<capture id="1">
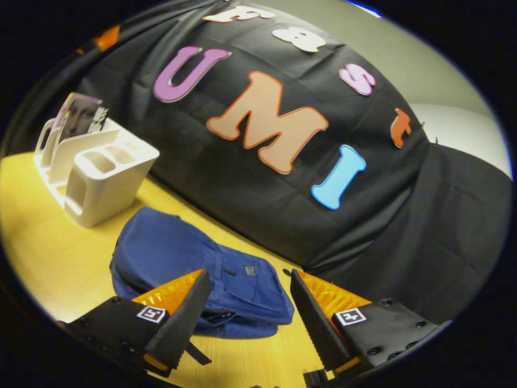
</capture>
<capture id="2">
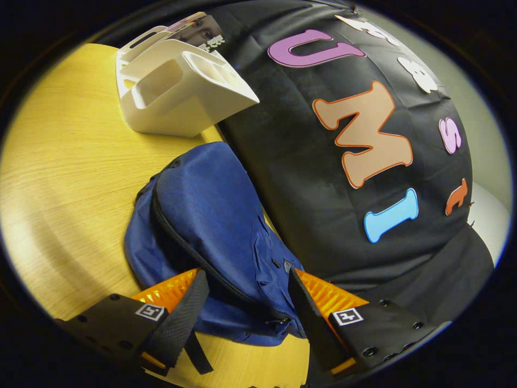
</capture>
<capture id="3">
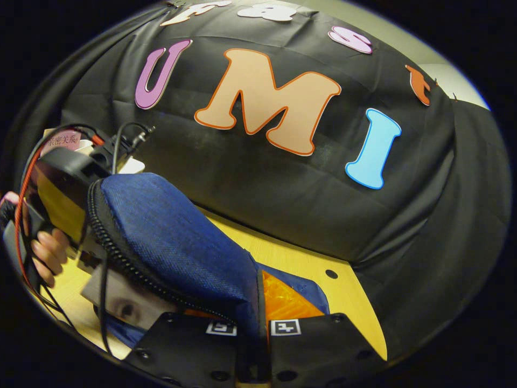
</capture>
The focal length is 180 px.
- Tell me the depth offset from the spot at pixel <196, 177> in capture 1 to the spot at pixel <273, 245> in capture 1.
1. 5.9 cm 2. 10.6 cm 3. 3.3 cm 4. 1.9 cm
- 2. 10.6 cm
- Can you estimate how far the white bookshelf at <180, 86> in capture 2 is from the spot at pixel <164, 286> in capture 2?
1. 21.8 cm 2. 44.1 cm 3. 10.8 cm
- 1. 21.8 cm
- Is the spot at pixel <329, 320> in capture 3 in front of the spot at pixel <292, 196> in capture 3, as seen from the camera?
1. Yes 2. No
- 1. Yes
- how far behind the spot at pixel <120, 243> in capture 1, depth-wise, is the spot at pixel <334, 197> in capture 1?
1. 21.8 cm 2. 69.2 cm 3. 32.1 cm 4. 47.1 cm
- 4. 47.1 cm
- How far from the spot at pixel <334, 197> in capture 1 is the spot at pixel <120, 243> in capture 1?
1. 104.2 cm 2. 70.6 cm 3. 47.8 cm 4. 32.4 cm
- 2. 70.6 cm
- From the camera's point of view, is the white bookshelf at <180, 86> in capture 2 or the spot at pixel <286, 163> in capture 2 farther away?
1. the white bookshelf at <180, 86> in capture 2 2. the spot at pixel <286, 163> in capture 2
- 2. the spot at pixel <286, 163> in capture 2
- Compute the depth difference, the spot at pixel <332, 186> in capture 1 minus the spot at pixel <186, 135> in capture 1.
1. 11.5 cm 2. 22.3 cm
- 1. 11.5 cm
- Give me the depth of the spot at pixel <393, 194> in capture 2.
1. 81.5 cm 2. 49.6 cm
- 2. 49.6 cm
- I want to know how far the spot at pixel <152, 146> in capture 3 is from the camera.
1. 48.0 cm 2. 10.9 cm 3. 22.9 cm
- 1. 48.0 cm
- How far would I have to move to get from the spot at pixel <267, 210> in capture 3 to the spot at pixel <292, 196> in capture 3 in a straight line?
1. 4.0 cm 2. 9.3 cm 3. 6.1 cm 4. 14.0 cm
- 2. 9.3 cm
